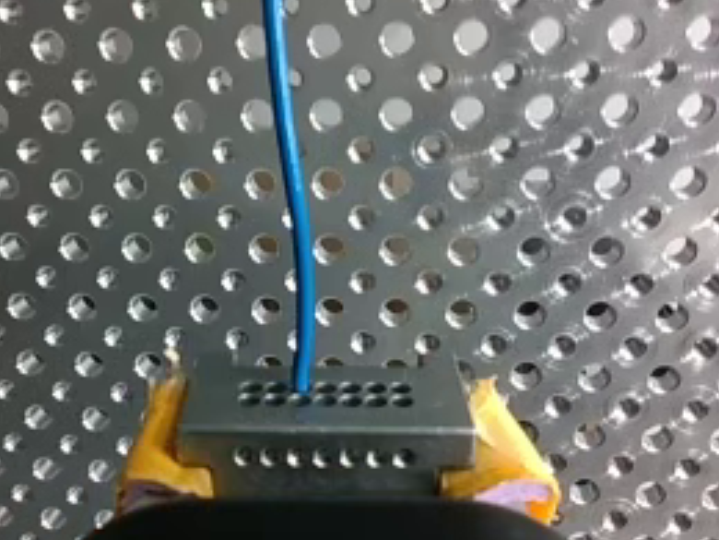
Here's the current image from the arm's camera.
Input: Let me know the depth of point (612,369). Reply in plain English.
Output: The camera is 0.257m from point (612,369).
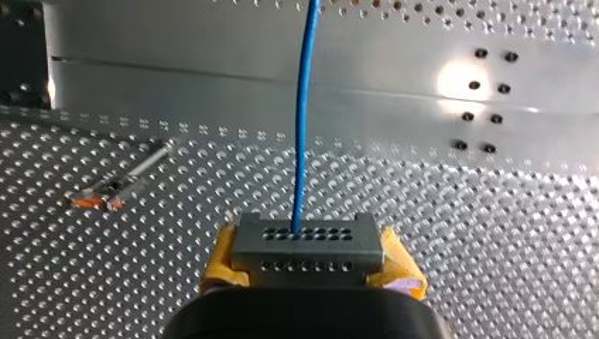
Input: Let me know the depth of point (40,28). Reply in plain English.
Output: The camera is 0.403m from point (40,28).
